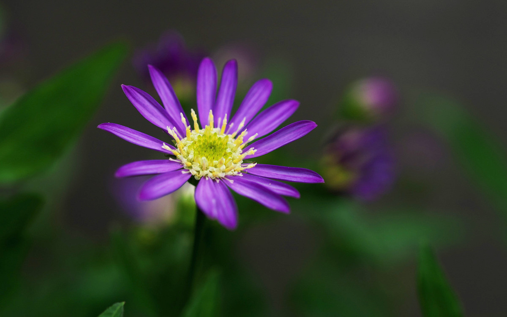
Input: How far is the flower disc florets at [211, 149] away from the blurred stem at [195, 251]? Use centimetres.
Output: 1.7 cm
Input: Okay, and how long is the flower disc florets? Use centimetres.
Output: 1.4 cm
